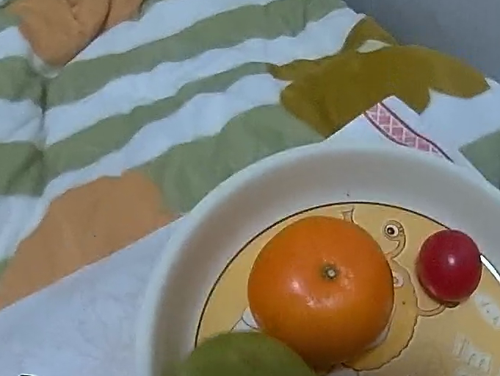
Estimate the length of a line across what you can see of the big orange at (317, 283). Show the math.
Actual size ≈ 5.7 cm
Edge pixels: (265, 244), (383, 332)
Apparent size = sqrt((383 - 265)^2 + (332 - 244)^2) = 147 px
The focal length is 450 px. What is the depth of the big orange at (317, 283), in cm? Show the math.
Depth = focal length * actual size / apparent size = 450 * 5.7 / 147 = 17.4 cm
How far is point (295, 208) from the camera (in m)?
0.22
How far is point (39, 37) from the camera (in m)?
0.54
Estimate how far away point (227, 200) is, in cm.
19.7
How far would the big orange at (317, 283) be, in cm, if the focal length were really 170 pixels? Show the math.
Depth = focal length * actual size / apparent size = 170 * 5.7 / 147 = 6.6 cm
